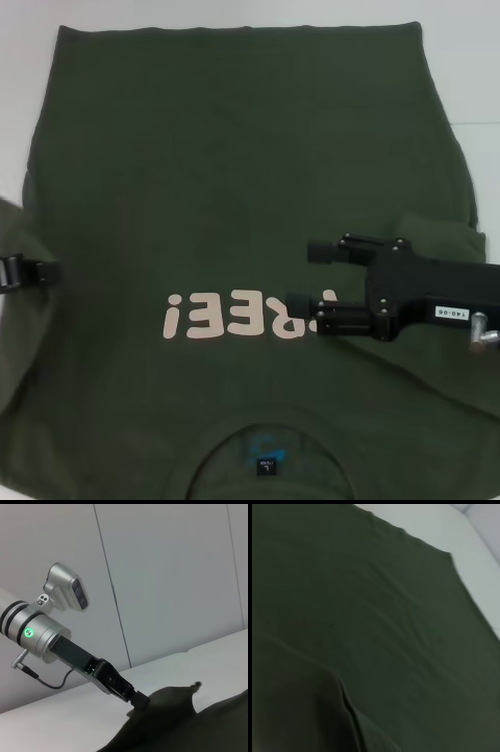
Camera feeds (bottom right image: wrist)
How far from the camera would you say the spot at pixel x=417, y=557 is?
roughly 65.1 centimeters
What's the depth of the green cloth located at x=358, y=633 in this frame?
roughly 37.9 centimeters
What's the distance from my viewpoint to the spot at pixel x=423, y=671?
roughly 41.6 centimeters
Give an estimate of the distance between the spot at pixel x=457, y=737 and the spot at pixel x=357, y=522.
roughly 39.8 centimeters
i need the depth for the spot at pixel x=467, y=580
roughly 76.0 centimeters
